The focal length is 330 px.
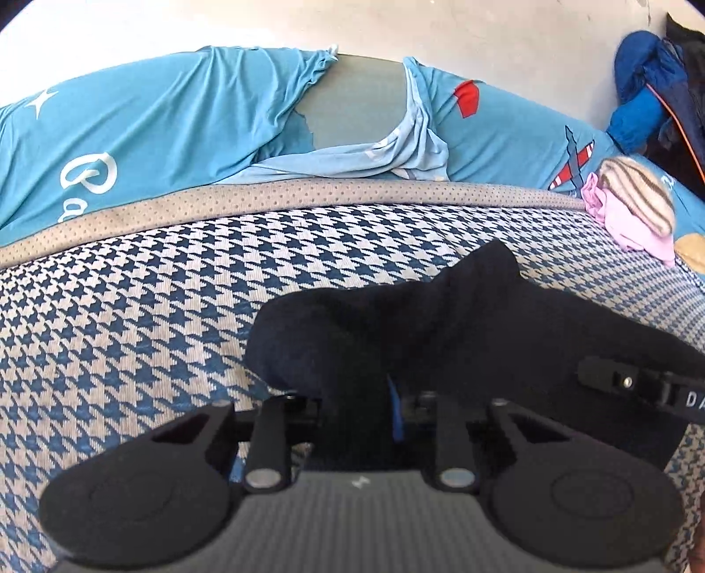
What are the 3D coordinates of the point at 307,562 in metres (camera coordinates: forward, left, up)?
(0.039, 0.008, -0.040)

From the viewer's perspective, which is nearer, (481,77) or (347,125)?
(347,125)

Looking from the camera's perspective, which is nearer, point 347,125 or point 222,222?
point 222,222

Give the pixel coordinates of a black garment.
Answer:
(440, 318)

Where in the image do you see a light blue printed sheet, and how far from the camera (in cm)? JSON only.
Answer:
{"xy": [153, 119], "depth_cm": 24.9}

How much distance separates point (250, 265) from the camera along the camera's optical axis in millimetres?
258

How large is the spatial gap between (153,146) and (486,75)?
52.3 centimetres

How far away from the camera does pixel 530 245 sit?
36.3cm

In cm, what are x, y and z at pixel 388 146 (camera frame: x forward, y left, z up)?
(35.7, -3.3, 18.7)

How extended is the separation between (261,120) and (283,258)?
0.523ft

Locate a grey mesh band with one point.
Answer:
(308, 198)

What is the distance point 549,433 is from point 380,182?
1.102 ft

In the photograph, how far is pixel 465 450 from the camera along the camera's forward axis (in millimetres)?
70

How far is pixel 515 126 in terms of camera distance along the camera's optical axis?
0.427m

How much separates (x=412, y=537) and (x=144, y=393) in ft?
0.624

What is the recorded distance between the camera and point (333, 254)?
0.284 m

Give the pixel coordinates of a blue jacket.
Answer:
(639,97)

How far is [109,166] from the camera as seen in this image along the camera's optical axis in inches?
9.83

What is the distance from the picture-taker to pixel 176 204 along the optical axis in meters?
0.285

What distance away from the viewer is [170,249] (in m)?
0.257
